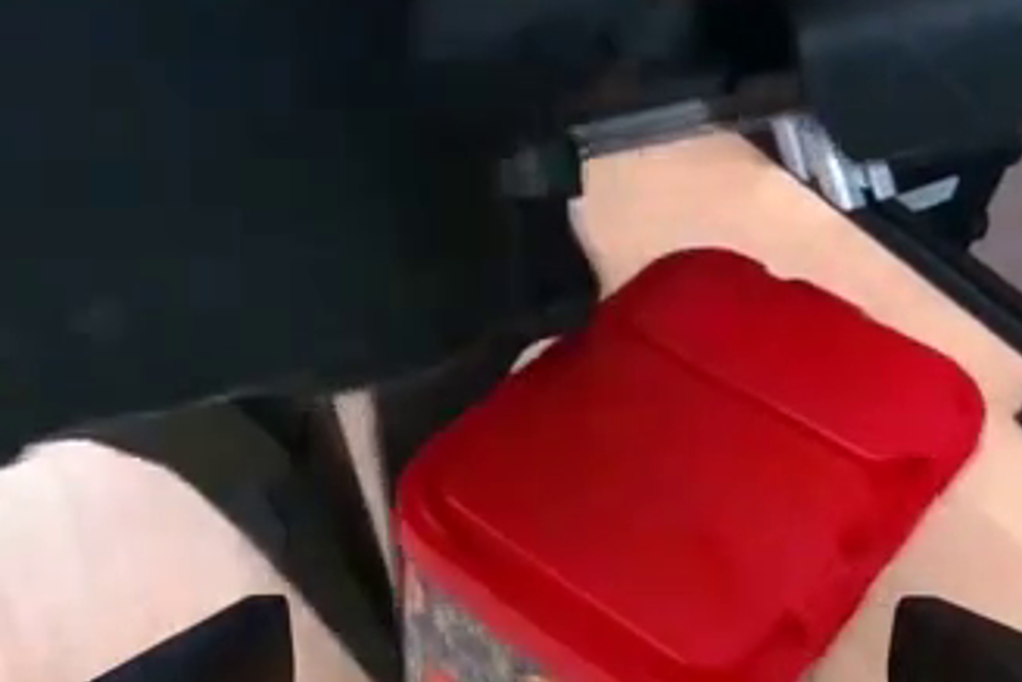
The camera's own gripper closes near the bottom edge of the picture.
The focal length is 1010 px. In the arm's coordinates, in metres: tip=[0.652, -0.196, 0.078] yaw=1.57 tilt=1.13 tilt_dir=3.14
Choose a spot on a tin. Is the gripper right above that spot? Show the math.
Tin: at (677, 577)
Spot straight below the gripper: (590, 656)
Gap right in the image ≈ 0.007 m
Gap up in the image ≈ -0.001 m
Image right, in the arm's axes = (cos(yaw), sin(yaw)) = (cos(1.57), sin(1.57)) = (0.001, 1.000)
Image up, in the arm's axes = (-sin(yaw), cos(yaw)) = (-1.000, 0.001)
Move = gap right × image right + gap up × image up = 0.007 × (0.001, 1.000) + (-0.001) × (-1.000, 0.001) = (0.001, 0.007) m
Target = tip + move = (0.652, -0.196) + (0.001, 0.007) = (0.653, -0.189) m
Distance to move = √(0.001² + 0.007²) = 0.007 m
Lined up (within 0.02 m)? 0.007 < 0.02, so yes
